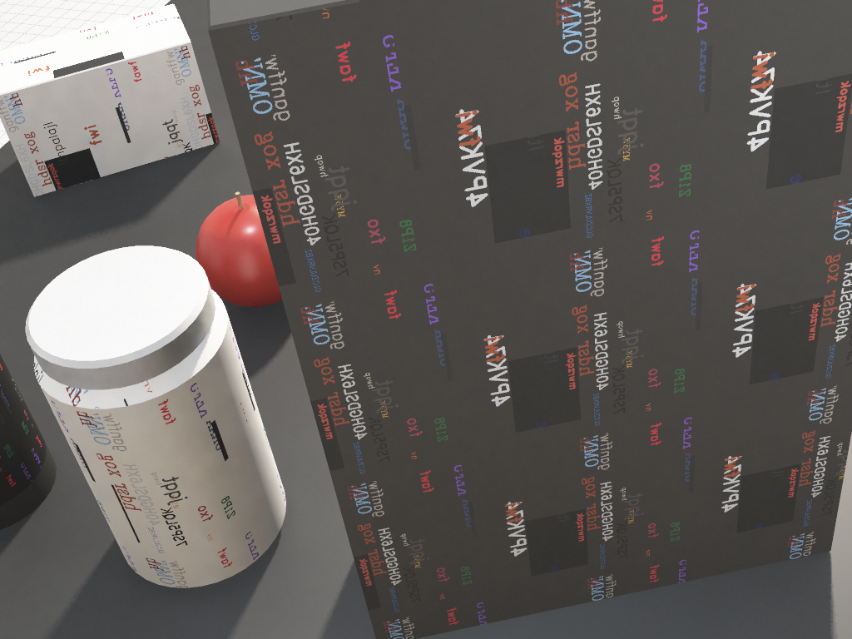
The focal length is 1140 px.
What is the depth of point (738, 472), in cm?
43.6
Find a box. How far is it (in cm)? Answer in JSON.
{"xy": [104, 100], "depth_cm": 74.0}
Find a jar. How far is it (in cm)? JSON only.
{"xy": [159, 413], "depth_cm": 43.3}
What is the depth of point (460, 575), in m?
0.450
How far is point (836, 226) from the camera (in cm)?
36.4
